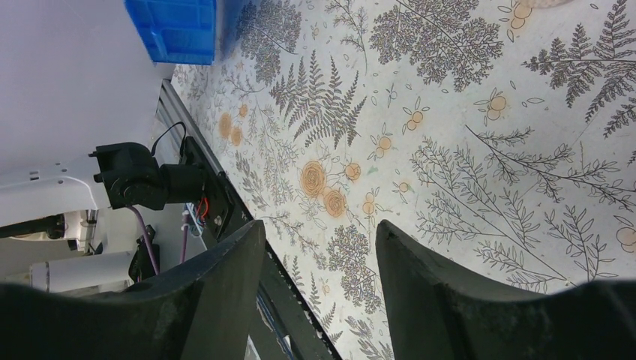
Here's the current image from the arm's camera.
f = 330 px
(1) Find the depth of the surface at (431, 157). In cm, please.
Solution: 25.6 cm
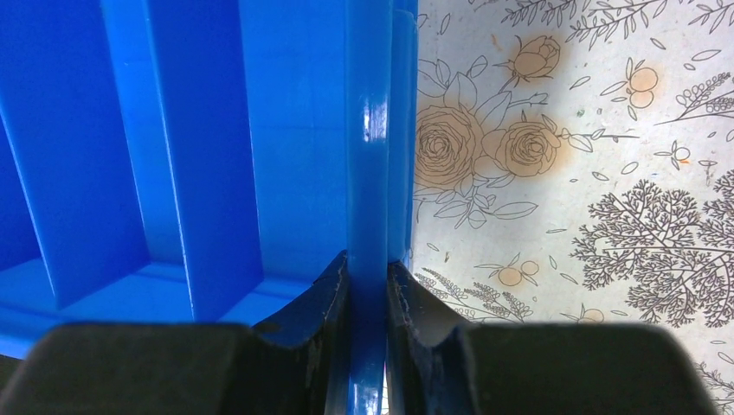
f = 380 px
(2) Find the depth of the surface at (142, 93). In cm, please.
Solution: 20.2 cm
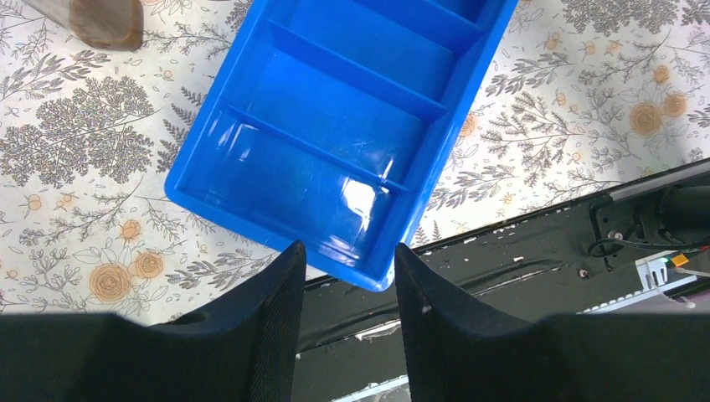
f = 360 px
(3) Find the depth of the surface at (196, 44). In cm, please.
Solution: 36.4 cm
